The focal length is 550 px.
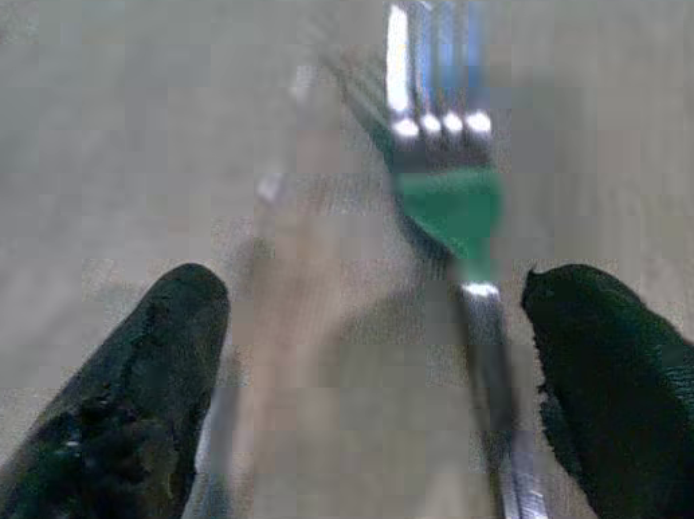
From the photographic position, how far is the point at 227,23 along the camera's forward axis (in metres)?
0.167

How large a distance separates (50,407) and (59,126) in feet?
0.367

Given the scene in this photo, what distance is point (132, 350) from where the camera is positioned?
0.235 ft

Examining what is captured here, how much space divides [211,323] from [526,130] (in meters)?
0.098

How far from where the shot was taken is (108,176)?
14.3 centimetres

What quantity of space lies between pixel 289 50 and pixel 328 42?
12 mm

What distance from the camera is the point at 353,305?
125 mm

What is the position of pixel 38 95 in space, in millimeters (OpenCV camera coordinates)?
(-91, -48, 156)

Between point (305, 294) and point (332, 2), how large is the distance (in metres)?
0.100

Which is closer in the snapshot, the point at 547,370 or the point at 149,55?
the point at 547,370

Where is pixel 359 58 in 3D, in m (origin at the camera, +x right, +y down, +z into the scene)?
(0.004, -0.060, 0.158)

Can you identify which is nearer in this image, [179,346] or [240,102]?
[179,346]

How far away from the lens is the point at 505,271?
126 mm

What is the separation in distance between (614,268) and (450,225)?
39 mm

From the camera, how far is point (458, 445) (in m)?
0.110

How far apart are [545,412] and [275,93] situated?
0.109m

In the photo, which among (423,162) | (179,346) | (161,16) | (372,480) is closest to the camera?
(179,346)

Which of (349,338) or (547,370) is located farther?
(349,338)

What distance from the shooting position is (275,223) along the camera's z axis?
0.444 feet

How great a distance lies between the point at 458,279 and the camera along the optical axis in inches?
4.96

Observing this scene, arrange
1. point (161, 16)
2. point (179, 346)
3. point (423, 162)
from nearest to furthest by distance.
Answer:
point (179, 346), point (423, 162), point (161, 16)

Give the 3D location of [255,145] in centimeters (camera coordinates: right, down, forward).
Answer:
(-2.5, -3.1, 14.6)

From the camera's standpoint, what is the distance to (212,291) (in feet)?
0.319
